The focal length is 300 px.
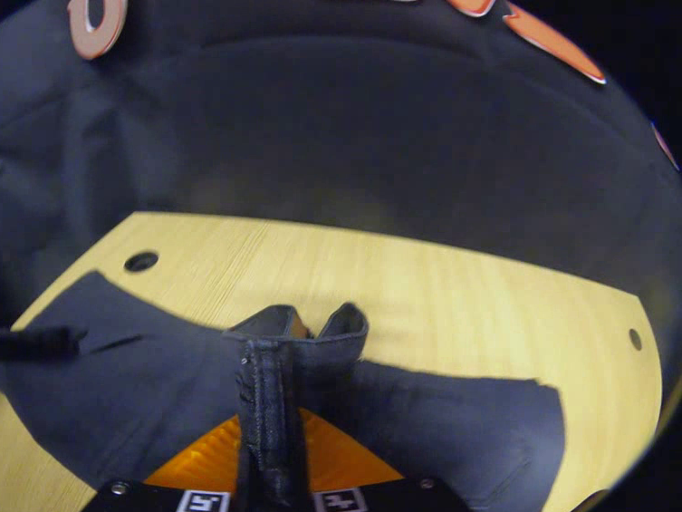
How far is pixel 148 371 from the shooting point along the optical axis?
0.211 metres

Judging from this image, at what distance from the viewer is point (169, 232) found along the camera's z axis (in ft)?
1.404

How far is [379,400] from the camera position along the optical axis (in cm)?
22.3

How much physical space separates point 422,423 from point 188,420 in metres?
0.202

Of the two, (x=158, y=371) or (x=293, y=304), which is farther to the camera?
(x=293, y=304)

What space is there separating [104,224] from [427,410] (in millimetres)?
653

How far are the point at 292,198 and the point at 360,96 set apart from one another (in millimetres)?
192

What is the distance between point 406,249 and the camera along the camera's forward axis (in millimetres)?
435

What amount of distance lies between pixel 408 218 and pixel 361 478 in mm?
388

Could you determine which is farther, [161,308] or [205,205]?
[205,205]

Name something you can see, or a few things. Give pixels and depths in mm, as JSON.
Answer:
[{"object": "desk", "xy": [408, 273], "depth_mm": 393}, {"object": "jeans", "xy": [119, 410], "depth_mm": 166}]

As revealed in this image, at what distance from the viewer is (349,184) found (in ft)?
1.252

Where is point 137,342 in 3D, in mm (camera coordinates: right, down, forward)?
(-212, 102, 237)

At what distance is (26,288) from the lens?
0.379 m

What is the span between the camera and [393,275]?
384mm

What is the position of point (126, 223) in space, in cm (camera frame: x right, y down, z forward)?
(-41.1, -8.8, 45.2)

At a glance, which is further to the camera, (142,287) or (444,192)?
(444,192)

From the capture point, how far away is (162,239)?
40.9cm
